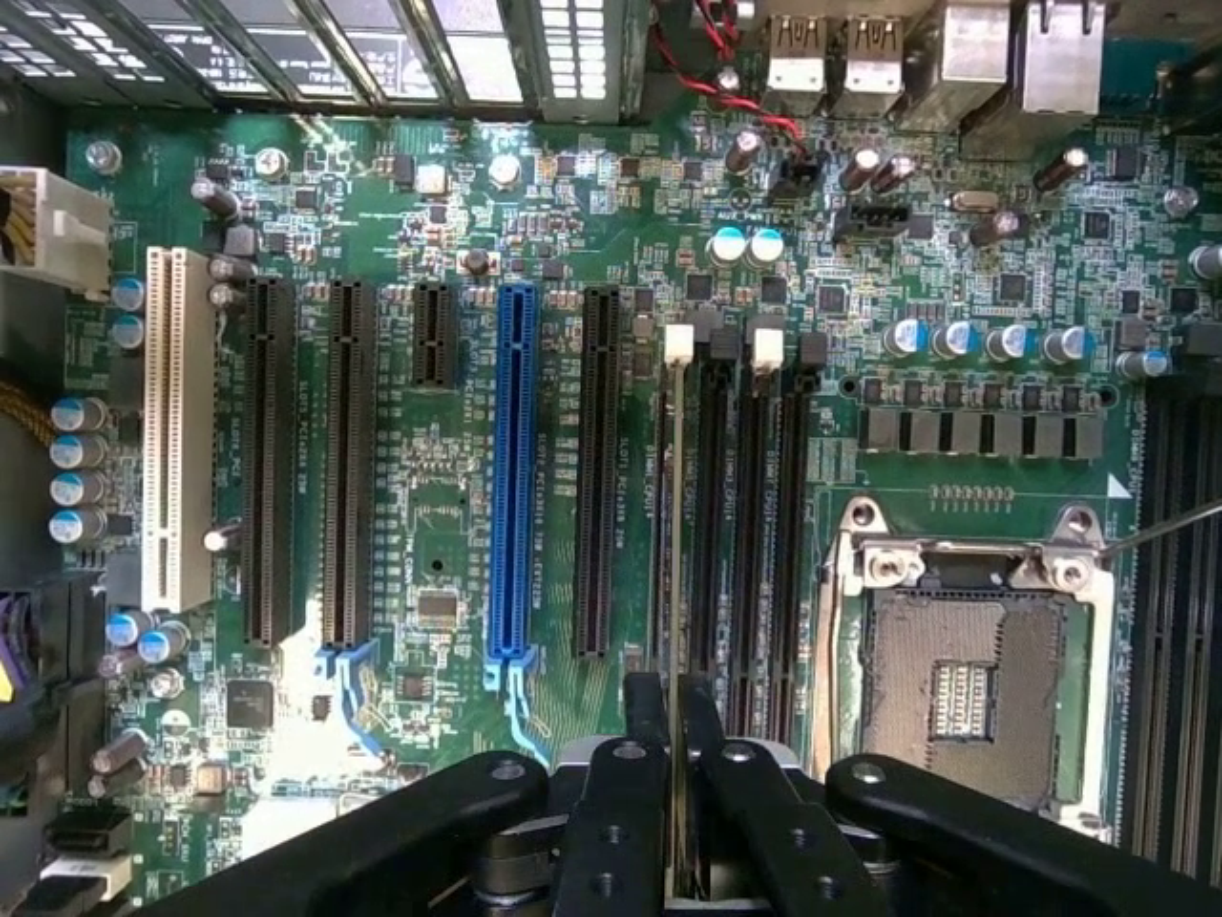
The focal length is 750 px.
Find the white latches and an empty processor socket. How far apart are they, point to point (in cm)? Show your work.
White latches: pixel (678, 344), depth ≈ 17.2 cm
Empty processor socket: pixel (974, 669), depth ≈ 19.0 cm
Offset in the image plane ≈ 11.1 cm
Depth offset = 19.0 - 17.2 = 1.8 cm
Distance = sqrt(offset in the image plane^2 + depth offset^2) = sqrt(11.1^2 + 1.8^2) = 11.2 cm
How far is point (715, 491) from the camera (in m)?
0.19
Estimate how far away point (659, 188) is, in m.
0.19
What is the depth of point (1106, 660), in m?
0.19
